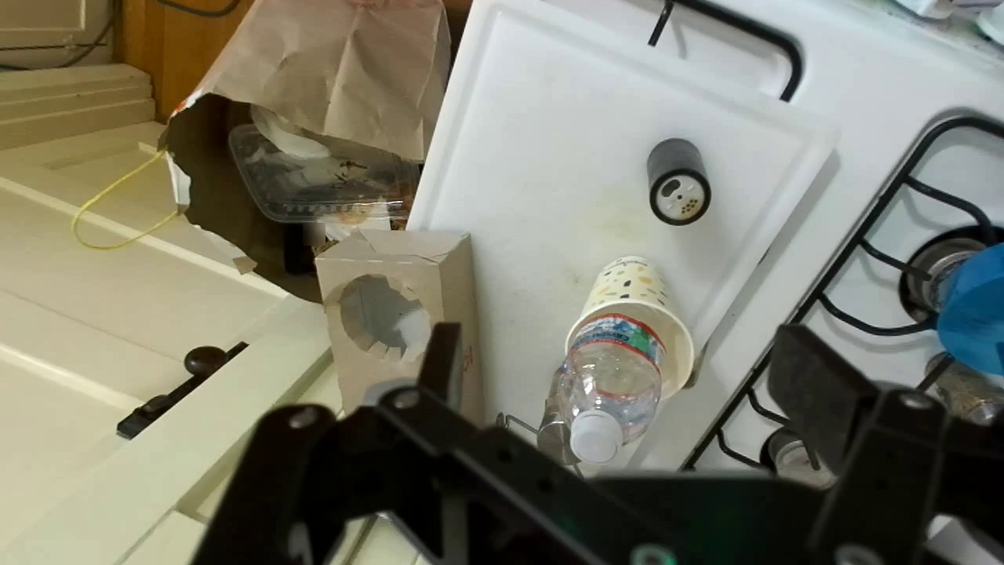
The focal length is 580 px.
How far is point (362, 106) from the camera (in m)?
0.65
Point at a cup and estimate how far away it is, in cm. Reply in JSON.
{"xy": [629, 293], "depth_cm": 40.0}
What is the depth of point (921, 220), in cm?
48.4
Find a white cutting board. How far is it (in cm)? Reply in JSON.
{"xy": [566, 100], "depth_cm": 44.5}
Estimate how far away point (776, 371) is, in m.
0.16
